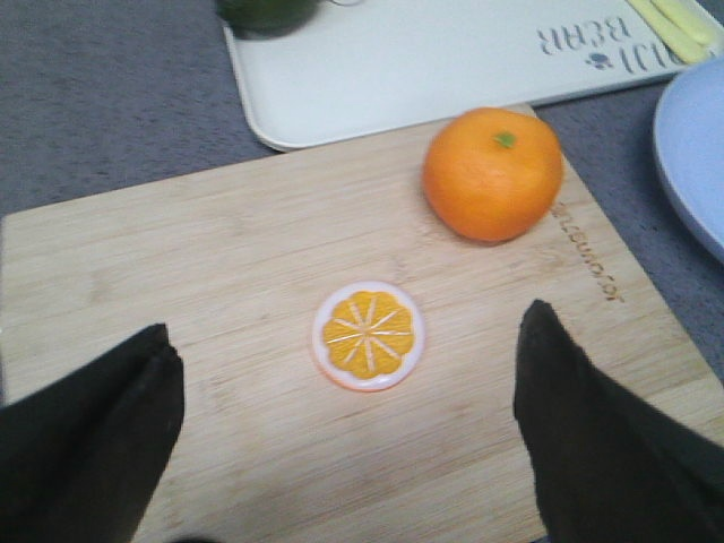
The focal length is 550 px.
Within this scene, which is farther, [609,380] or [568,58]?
[568,58]

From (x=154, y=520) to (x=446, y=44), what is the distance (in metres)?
0.364

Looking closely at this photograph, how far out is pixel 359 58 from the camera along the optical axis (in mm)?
416

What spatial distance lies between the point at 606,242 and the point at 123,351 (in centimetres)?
28.6

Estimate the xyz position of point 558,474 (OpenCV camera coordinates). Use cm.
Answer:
(3.4, 4.0, 9.8)

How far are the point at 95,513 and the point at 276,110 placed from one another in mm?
329

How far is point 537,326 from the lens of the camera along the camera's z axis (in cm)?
11.0

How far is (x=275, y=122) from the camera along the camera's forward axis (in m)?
0.376

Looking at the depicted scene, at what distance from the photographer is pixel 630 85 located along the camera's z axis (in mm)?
402

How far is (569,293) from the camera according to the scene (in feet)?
0.980

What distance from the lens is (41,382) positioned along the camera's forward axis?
10.24 inches

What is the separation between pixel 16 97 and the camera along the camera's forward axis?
1.244 ft

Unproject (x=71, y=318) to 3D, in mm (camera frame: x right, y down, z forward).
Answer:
(-145, 36, 278)

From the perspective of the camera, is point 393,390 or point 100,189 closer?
point 393,390

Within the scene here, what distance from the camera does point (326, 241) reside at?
31.1cm

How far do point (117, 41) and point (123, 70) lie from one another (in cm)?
3.5

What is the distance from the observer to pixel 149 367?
98mm

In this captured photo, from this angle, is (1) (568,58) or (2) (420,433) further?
(1) (568,58)

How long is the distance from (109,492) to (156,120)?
329 mm

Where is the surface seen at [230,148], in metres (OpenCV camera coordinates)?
(-0.087, -0.064, 0.363)

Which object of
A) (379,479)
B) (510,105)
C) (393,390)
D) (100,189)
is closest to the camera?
(379,479)

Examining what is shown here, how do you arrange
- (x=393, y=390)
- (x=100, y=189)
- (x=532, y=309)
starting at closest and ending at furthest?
(x=532, y=309), (x=393, y=390), (x=100, y=189)
